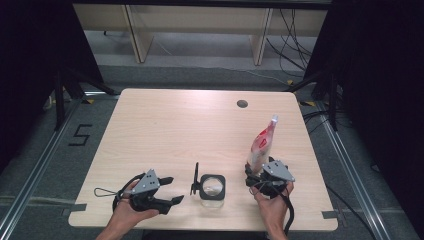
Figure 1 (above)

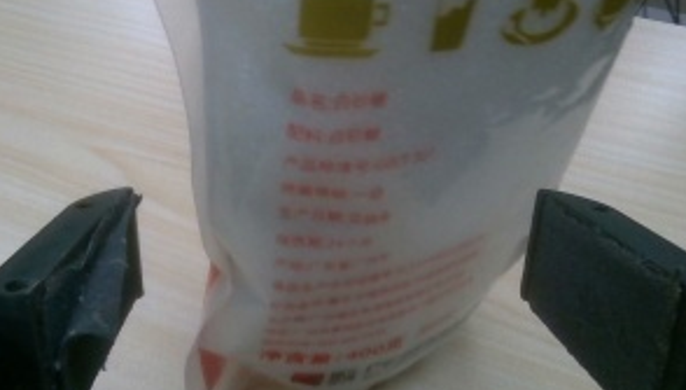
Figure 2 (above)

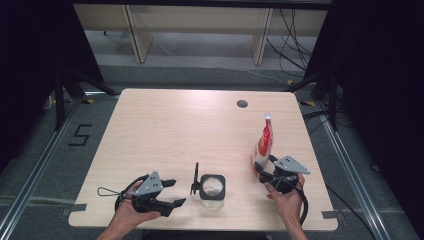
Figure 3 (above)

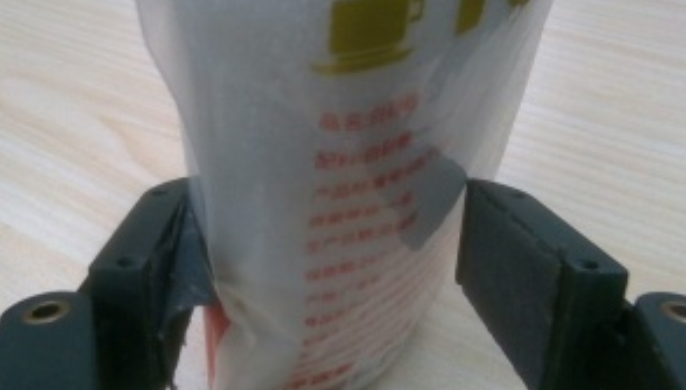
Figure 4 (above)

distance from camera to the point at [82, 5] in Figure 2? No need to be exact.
about 325 mm
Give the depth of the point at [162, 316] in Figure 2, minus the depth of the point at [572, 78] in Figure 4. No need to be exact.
-131 mm
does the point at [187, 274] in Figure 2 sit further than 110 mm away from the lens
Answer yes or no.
yes
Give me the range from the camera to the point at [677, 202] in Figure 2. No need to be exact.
about 265 mm
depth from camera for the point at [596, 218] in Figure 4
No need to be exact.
about 221 mm
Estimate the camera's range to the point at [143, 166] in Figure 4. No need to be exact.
about 214 mm
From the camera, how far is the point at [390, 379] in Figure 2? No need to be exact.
about 168 mm
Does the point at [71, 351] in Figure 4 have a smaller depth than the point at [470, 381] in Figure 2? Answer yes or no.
yes
